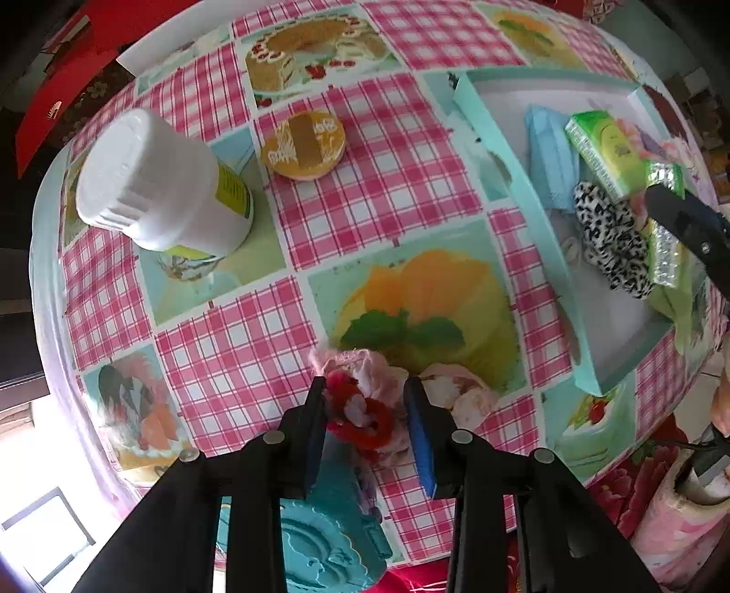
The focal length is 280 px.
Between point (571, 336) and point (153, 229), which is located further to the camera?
point (571, 336)

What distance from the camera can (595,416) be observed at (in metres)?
0.16

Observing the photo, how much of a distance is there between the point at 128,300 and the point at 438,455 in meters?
0.23

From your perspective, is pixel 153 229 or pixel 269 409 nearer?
pixel 153 229

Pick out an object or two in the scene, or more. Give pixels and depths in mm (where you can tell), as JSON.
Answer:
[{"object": "yellow-green label", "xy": [234, 191], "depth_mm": 123}, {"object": "checked pink tablecloth", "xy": [374, 183], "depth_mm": 155}, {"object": "teal plastic box", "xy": [320, 538], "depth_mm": 80}, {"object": "light blue folded cloth", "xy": [550, 151], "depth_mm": 129}, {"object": "leopard-print scrunchie", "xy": [612, 237]}, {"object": "round yellow tin", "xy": [304, 145], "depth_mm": 138}]

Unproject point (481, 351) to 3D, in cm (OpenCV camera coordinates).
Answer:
(7.1, 2.3, 15.9)

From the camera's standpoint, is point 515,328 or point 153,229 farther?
point 515,328

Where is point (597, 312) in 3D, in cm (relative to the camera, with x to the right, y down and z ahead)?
(17.1, -0.1, 15.2)

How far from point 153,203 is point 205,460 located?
0.09 m

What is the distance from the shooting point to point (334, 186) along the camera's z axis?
15.6 centimetres

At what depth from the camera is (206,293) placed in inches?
6.36

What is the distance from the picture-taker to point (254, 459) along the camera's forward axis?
6.4cm

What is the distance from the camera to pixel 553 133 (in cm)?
12.6

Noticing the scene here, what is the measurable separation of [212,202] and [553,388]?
23.3cm

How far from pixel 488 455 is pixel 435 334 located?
0.325 ft

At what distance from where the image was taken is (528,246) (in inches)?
6.05

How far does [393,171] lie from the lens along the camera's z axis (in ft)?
0.51

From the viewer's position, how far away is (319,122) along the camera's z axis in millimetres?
138
